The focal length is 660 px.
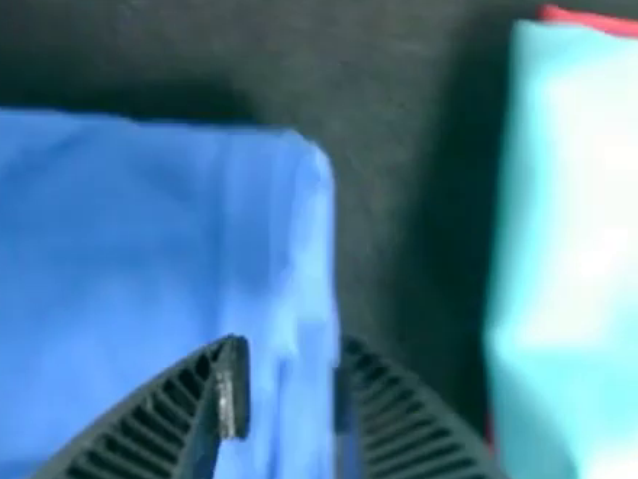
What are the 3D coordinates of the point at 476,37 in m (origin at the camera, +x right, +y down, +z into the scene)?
(0.044, -0.057, 0.189)

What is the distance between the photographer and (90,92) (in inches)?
7.31

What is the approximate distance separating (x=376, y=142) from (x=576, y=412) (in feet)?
0.287

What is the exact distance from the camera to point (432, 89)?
189mm

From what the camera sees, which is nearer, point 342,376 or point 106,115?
point 342,376

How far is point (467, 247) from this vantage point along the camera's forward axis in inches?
7.49

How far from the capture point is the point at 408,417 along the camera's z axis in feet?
0.339

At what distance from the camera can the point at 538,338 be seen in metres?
0.151

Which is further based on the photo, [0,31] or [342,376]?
[0,31]

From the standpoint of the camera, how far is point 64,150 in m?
0.176

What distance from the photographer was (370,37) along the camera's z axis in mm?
188

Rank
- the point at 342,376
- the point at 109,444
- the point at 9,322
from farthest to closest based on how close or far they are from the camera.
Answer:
1. the point at 9,322
2. the point at 342,376
3. the point at 109,444

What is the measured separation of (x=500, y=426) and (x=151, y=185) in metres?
0.108

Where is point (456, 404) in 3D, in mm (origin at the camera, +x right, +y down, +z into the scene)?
(39, 47, 191)

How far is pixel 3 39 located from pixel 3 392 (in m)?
0.100

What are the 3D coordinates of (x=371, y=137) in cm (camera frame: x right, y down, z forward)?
(1.5, -2.9, 18.9)

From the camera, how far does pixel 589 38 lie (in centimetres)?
15.7

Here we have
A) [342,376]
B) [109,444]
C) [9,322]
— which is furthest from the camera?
[9,322]

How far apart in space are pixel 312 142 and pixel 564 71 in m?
0.063

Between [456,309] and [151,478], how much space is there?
119mm

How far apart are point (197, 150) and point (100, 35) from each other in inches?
1.77

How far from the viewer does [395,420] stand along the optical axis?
0.103m

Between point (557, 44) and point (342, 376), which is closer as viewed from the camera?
point (342, 376)
